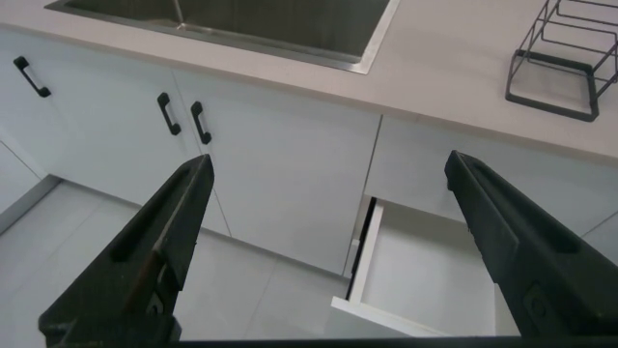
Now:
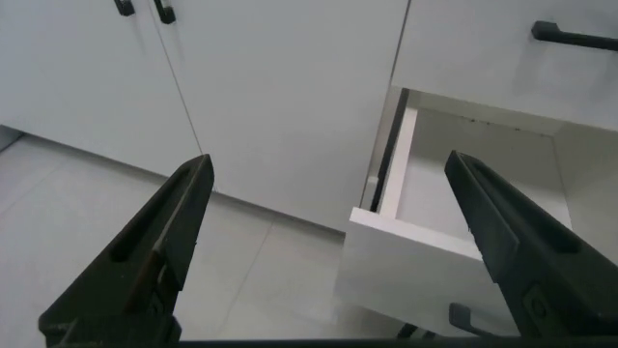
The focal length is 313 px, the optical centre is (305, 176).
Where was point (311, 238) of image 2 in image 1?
[308, 272]
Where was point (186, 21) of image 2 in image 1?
[219, 142]
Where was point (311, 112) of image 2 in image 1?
[308, 201]
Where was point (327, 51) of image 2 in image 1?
[320, 172]
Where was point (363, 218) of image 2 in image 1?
[340, 303]
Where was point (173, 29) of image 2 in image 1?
[209, 146]
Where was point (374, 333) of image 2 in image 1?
out of view
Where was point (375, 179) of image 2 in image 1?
[357, 242]
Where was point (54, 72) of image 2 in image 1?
[107, 151]
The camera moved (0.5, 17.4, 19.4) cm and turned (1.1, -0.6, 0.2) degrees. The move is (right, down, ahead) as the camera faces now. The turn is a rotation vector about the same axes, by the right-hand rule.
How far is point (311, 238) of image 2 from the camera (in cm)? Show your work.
Same point in image 1: (308, 272)
Lens distortion: small
Without the rotation = (308, 272) rotated by (-1.1, 0.6, -0.2) degrees = (312, 279)
Shift in y = 279 − 238 = 41 px
Pixels from centre = 279 − 176 = 103 px
Depth = (focal length × move down − pixels from centre × move ahead) ÷ shift = (313 × 17.4 − 103 × 19.4) ÷ 41 = (5446.2 − 1998.2) ÷ 41 = 3448 ÷ 41 = 84.1 cm
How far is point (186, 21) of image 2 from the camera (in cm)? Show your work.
Same point in image 1: (219, 142)
Lens distortion: small
Without the rotation = (219, 142) rotated by (-1.1, 0.6, -0.2) degrees = (223, 148)
Shift in y = 148 − 21 = 127 px
Pixels from centre = 148 − 176 = -28 px
Depth = (focal length × move down − pixels from centre × move ahead) ÷ shift = (313 × 17.4 − (-28) × 19.4) ÷ 127 = (5446.2 − (-543.2)) ÷ 127 = 5989.4 ÷ 127 = 47.2 cm
